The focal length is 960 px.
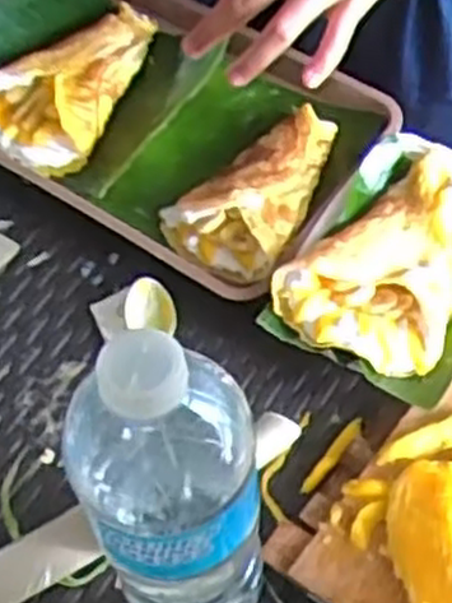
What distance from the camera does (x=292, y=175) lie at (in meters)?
0.652

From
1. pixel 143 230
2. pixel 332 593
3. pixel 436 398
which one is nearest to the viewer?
pixel 332 593

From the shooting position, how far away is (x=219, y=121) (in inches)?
27.57

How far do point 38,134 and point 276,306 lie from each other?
21.3 centimetres

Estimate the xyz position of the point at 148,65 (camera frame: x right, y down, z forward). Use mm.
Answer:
(-55, -169, 718)

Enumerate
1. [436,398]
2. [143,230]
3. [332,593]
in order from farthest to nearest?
[143,230]
[436,398]
[332,593]

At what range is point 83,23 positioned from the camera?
74.7cm

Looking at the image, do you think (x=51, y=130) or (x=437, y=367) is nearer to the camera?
(x=437, y=367)

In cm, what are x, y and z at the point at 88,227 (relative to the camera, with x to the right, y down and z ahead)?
(-9.0, -4.8, 65.4)

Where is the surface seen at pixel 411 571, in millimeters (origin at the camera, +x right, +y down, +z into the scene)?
(103, 150, 519)

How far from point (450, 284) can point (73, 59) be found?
1.009 feet

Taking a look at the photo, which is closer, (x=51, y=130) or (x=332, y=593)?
(x=332, y=593)

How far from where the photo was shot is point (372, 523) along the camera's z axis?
539 mm

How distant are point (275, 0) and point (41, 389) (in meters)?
0.273

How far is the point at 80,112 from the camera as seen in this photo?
688mm

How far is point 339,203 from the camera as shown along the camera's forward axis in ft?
2.128

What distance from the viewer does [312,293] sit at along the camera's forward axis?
1.960 ft

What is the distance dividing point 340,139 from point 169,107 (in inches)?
4.83

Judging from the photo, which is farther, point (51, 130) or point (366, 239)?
point (51, 130)

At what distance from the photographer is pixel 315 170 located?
0.661 m

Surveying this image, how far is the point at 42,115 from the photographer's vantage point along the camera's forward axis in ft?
2.251

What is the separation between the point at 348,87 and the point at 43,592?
0.388 metres
